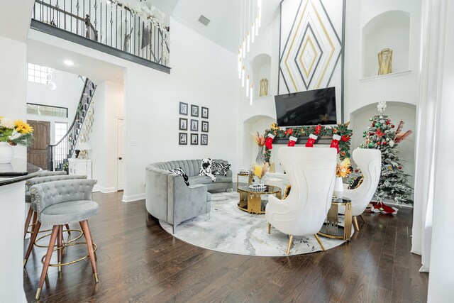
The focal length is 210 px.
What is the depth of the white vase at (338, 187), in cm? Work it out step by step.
Edges: (340, 177), (337, 198)
True span ≈ 31.9 cm
Span in the image = √((340 - 337)² + (198 - 177)²) = 21 px
Distance = focal length × true span / span in the image = 210 × 31.9 / 21 = 319.0 cm
